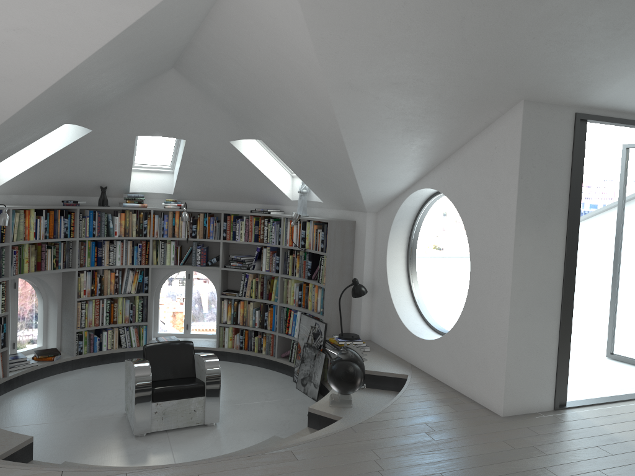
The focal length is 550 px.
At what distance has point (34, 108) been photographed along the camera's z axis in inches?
150

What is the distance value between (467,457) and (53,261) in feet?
17.2

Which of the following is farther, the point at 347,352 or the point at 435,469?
the point at 347,352

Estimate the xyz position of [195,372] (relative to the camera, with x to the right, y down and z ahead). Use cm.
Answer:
(-128, 158, 575)

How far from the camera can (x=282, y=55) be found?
3.67m

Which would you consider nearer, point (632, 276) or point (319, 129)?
point (319, 129)

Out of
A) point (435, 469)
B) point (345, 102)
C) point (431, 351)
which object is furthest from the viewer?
point (431, 351)

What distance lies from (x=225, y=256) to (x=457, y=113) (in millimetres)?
4317

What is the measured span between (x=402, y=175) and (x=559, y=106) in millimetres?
1551

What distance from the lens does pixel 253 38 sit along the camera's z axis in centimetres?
370

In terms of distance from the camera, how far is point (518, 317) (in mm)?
4276

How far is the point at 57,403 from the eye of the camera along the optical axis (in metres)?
5.84

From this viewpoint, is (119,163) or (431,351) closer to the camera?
(431,351)

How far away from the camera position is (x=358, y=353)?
189 inches

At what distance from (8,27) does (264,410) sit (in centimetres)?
443

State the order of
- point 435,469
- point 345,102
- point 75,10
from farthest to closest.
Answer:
point 345,102 → point 435,469 → point 75,10

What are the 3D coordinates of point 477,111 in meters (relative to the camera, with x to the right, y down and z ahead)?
(1.24, -0.85, 4.25)

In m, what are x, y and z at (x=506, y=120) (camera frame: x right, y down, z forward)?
(1.49, -0.79, 4.32)

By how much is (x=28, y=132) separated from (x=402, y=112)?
3191 mm

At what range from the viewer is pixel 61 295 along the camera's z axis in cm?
704

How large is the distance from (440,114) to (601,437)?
8.70 ft

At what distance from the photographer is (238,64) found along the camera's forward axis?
4.33 m

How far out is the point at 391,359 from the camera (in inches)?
223
